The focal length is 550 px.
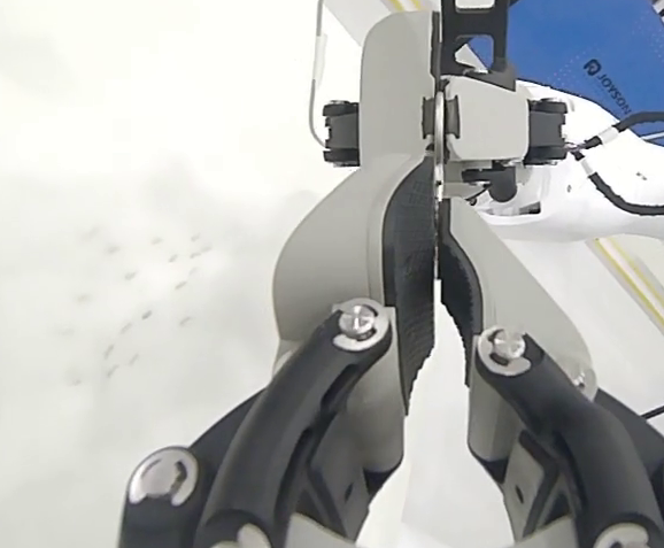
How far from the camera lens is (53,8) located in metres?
0.375

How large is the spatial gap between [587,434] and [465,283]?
0.123 ft

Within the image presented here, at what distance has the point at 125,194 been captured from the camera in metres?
0.356

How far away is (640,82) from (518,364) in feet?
10.942

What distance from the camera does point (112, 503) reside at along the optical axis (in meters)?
0.281

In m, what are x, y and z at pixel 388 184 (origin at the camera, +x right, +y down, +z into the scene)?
(0.011, -0.017, 0.106)

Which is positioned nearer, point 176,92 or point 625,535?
point 625,535

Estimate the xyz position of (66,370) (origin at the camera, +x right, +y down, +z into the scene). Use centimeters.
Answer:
(-12.4, 4.5, 29.1)

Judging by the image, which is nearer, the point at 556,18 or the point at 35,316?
the point at 35,316

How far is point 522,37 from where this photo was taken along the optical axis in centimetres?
282.4

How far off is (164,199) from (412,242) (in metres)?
0.294

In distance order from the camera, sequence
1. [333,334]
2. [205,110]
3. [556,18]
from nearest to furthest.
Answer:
[333,334], [205,110], [556,18]

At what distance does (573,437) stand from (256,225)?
1.208 ft

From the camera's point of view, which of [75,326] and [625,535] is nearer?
[625,535]

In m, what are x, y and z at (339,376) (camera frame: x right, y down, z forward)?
(0.001, 0.015, 0.084)

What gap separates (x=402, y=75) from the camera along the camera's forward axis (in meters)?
0.137

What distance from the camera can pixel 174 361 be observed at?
13.08 inches

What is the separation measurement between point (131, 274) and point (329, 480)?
27.4 centimetres

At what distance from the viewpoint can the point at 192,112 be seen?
427 mm

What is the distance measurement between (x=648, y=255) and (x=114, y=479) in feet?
13.677

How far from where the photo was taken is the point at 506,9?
9.61 inches

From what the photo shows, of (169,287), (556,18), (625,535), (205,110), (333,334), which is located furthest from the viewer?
(556,18)

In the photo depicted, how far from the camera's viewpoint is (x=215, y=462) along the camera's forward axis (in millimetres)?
86
